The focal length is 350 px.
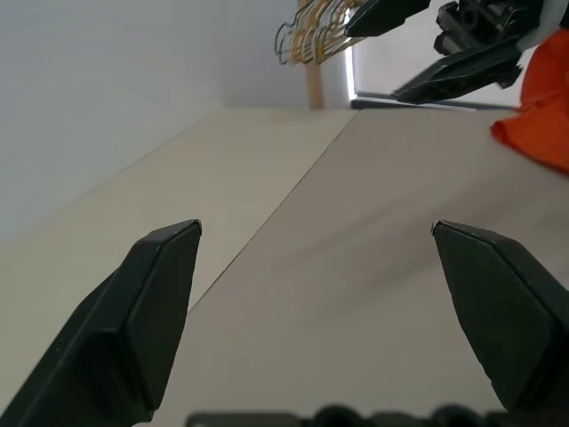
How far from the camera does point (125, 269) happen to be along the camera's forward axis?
70 millimetres

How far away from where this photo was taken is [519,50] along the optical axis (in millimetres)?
206

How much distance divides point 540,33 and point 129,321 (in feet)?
0.86

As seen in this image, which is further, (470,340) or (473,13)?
(473,13)

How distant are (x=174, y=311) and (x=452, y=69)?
0.634 feet

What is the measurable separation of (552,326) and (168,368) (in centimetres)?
7.5

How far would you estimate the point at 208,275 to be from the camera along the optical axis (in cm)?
42.3

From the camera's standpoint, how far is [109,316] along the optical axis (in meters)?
0.06

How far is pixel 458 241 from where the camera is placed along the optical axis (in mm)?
93

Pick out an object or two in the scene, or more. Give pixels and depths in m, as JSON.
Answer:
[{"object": "shorts", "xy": [542, 120], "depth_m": 0.554}]

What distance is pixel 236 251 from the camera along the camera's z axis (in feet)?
1.48

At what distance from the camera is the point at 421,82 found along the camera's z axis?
0.19 m

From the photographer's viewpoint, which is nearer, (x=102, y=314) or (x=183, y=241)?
(x=102, y=314)

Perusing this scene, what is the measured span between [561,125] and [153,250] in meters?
0.66

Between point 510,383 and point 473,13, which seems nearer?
point 510,383

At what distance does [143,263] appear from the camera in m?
0.07

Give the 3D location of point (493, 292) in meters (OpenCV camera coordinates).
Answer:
(0.046, 0.017, 0.077)

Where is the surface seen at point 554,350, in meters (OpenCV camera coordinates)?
(0.048, 0.024, 0.061)
